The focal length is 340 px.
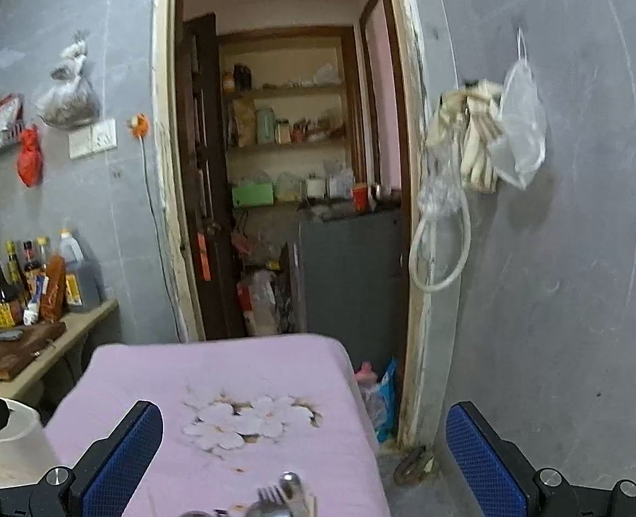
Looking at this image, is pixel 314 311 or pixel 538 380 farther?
pixel 314 311

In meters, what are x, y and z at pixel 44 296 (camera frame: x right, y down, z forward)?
(-0.796, 0.077, 0.737)

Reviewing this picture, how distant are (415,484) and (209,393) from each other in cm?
94.9

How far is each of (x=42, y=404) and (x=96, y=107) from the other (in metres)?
0.902

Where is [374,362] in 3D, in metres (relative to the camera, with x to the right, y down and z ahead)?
(0.258, 0.465, 1.452)

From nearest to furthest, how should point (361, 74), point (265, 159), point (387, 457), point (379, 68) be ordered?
point (387, 457), point (379, 68), point (361, 74), point (265, 159)

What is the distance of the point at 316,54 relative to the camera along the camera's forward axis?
203.2cm

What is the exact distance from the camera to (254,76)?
2.015m

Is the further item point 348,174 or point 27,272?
point 348,174

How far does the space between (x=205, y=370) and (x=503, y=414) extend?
71.1 centimetres

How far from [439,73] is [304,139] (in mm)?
1364

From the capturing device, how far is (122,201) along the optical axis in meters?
0.845

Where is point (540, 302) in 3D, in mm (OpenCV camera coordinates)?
(462, 74, 583)

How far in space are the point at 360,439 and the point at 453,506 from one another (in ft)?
2.896

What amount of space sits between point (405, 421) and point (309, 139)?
1.732 meters

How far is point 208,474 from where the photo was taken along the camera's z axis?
305 mm

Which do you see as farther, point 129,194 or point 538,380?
point 129,194

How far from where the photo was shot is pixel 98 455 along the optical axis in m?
0.064

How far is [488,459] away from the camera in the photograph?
0.073m

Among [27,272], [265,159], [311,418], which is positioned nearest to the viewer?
[311,418]

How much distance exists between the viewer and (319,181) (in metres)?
2.101

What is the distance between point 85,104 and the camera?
2.327 ft

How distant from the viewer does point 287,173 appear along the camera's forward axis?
220.4 cm
